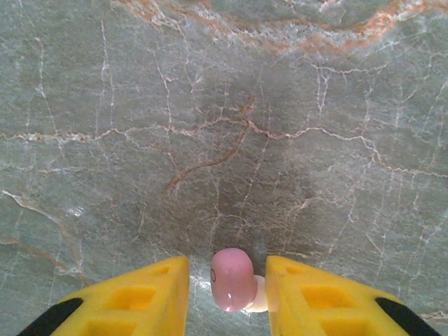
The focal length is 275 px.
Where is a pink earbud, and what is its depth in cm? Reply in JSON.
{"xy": [231, 278], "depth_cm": 9.0}
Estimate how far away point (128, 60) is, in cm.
9.0
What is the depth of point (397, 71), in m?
0.085
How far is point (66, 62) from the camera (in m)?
0.091
